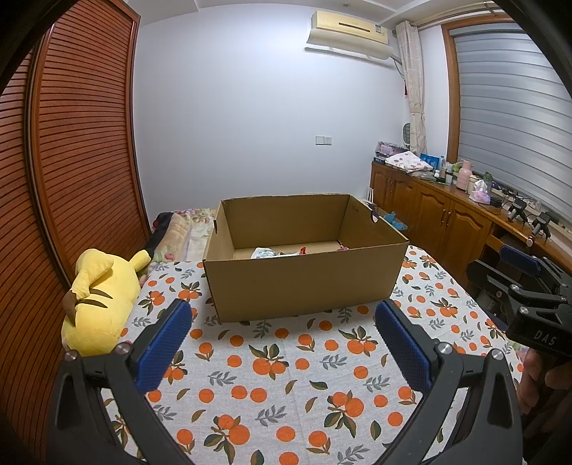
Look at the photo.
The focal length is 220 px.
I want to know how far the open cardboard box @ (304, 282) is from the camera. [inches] Looks like 11.9 inches.
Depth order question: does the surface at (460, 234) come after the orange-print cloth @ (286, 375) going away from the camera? yes
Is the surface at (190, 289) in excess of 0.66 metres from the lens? no
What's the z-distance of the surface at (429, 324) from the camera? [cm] Depth: 29.8 centimetres.
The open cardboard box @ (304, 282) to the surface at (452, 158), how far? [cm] About 203.9 centimetres.
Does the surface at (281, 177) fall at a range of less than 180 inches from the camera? yes
